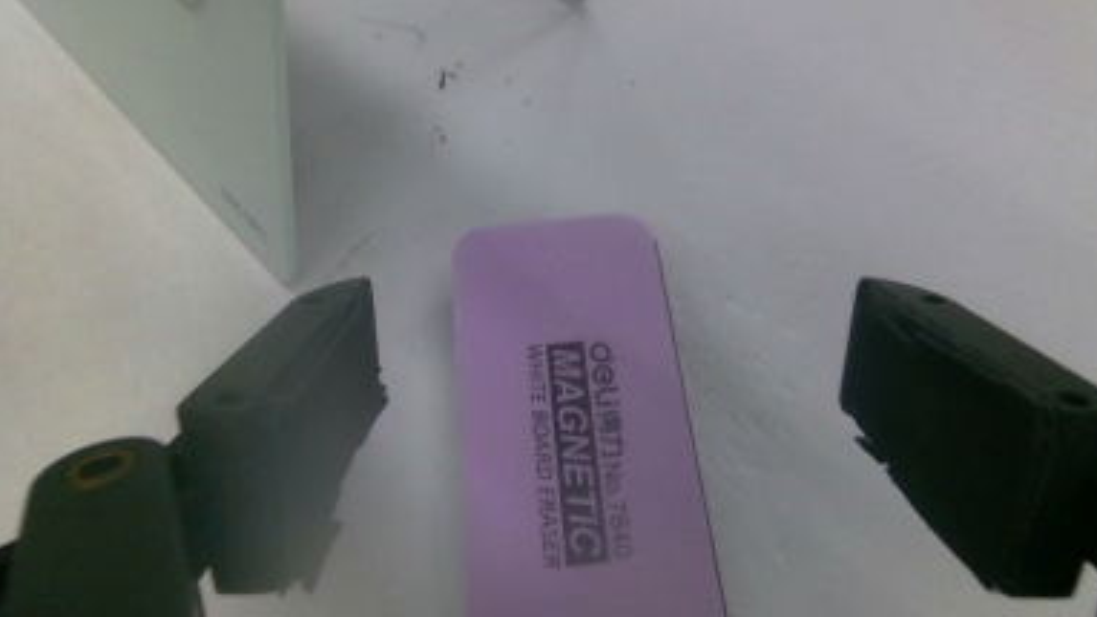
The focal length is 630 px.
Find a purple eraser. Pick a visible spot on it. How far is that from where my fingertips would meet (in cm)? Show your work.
Where the fingertips would meet: pixel (602, 308), depth ≈ 11.2 cm
Purple eraser: pixel (587, 509), depth ≈ 12.7 cm
Forward = object depth - fingertip depth = 12.7 - 11.2 = 1.5 cm
Right of the fingertips ≈ -0.2 cm
Down from the fingertips ≈ 4.2 cm
Straight-line distance = √(forward² + right² + down²) = √(1.5² + (-0.2)² + 4.2²) = 4.5 cm
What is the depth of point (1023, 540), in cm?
6.7
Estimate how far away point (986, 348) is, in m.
0.074
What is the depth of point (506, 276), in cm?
14.9
